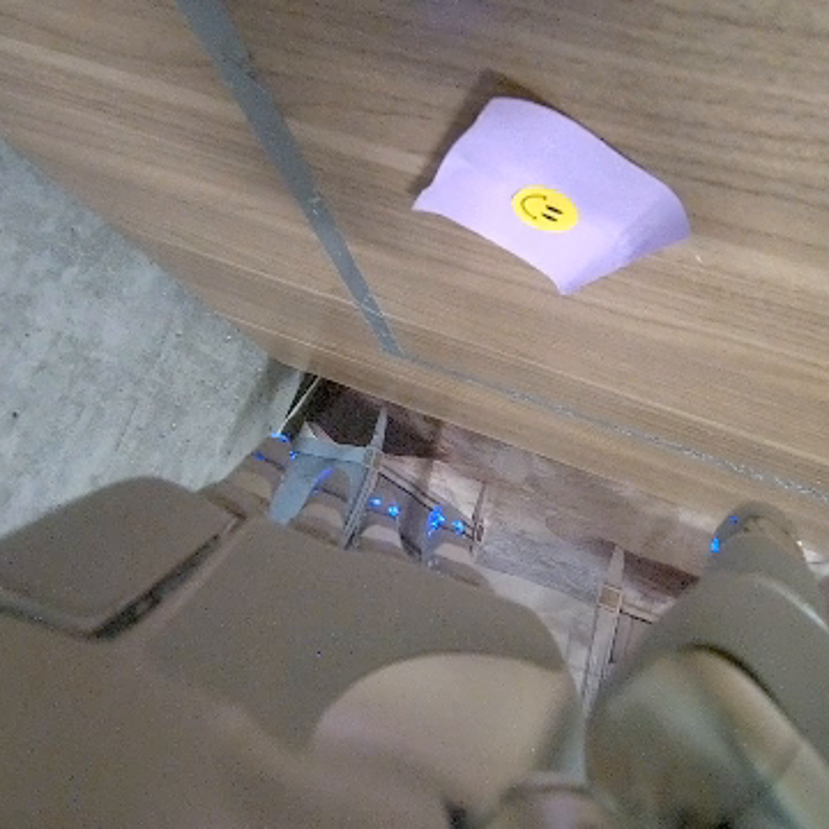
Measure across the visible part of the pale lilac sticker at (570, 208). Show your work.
True size ≈ 7.4 cm
Endpoints: (457, 143), (648, 254)
Size in the image = √((648 - 457)² + (254 - 143)²) = 221 px
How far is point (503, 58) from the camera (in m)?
0.133
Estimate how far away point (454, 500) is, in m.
0.690
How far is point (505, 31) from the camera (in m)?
0.125
